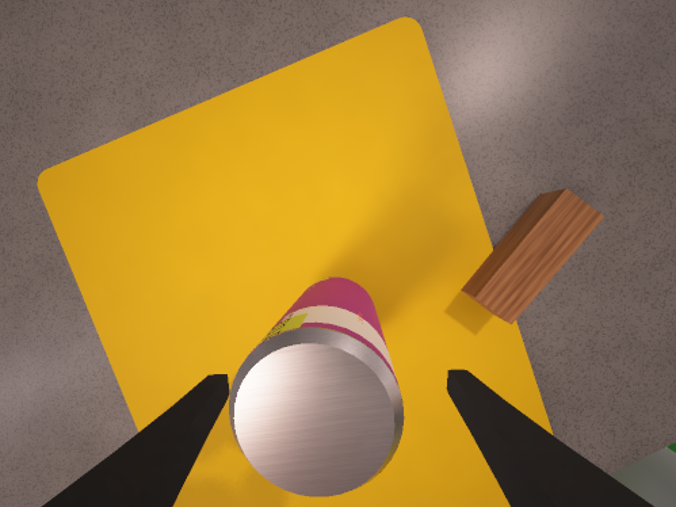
Tell me the distance from the viewpoint to the block near (531, 254).
Answer: 17.4 centimetres.
Distance from the point at (543, 266) to the block near (531, 254)?
Answer: 1.2 centimetres.
Please determine how far apart the point at (431, 6) and the can near (320, 395) are.
Answer: 27.1 centimetres.
